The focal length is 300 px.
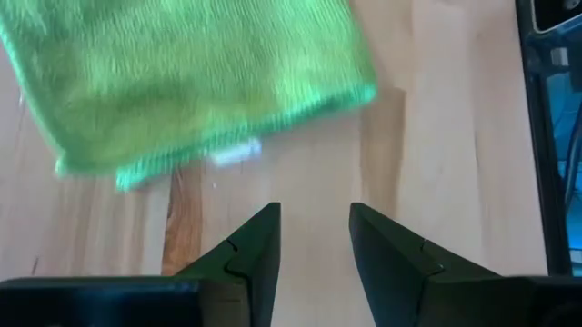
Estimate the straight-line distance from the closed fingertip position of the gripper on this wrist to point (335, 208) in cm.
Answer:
4.2

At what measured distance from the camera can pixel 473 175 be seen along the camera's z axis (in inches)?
7.14

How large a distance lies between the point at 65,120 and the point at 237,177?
0.074 metres

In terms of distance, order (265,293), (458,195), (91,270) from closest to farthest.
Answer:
1. (265,293)
2. (91,270)
3. (458,195)

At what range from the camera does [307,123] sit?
15.4 cm

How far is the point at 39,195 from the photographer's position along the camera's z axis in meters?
0.114

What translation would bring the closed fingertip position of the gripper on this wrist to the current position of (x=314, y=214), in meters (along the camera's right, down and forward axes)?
(0.000, 0.005, 0.037)

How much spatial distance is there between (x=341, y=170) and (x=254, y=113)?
0.177ft

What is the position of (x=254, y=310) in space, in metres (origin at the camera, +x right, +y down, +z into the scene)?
(-0.008, 0.031, 0.062)

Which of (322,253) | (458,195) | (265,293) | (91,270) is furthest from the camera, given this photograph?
(458,195)

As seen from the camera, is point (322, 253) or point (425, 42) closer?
point (322, 253)

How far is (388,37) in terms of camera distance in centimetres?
17.9

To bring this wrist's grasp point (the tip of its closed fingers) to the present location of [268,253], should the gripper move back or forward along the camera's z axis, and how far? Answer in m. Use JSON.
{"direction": "back", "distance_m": 0.033}

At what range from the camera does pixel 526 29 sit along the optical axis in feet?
0.691

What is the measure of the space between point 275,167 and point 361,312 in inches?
3.30

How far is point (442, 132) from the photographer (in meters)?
0.179

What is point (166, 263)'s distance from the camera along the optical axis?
0.123 meters

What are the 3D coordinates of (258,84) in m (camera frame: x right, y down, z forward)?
(-0.017, -0.039, 0.142)

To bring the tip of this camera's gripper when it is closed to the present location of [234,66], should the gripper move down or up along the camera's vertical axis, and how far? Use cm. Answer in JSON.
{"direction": "up", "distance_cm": 6.7}

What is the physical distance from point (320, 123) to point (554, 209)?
17.5 cm

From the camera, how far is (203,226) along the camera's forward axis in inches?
5.12

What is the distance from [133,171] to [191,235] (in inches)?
1.45

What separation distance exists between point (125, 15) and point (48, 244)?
10.2cm

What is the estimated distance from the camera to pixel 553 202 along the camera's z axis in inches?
7.77

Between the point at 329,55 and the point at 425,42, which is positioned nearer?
the point at 329,55

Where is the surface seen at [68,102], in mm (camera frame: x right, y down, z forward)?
(-93, -27, 120)

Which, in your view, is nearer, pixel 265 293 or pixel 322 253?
pixel 265 293
